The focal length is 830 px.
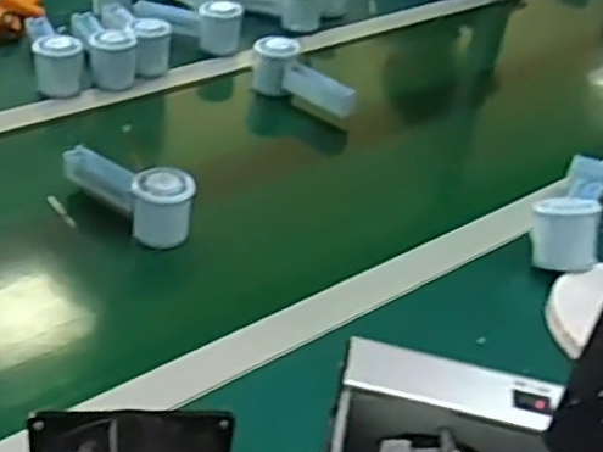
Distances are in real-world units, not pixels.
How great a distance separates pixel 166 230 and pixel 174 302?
10.44 inches

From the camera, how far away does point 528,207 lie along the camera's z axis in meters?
0.848

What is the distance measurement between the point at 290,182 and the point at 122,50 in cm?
26.9

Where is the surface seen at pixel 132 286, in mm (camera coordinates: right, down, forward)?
(-206, 74, 992)

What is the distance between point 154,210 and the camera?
76.6 centimetres

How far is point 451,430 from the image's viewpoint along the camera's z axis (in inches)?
18.42

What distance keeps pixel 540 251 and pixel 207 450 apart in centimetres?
46.9

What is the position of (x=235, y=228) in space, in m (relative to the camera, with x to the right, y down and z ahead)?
(-0.086, 0.003, 1.077)

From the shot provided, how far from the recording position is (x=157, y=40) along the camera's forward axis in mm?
1054

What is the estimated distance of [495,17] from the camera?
5.361ft

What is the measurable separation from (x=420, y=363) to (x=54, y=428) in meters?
0.222

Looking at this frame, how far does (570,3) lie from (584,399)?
1543mm

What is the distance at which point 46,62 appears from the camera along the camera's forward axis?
1.008 m

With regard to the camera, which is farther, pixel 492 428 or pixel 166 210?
pixel 166 210

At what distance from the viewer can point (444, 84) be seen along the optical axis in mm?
1730

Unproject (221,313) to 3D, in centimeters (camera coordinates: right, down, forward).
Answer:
(-10.2, 11.1, 104.3)

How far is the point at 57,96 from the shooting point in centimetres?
99.0

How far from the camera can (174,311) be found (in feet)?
3.343

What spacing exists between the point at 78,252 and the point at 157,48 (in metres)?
0.295
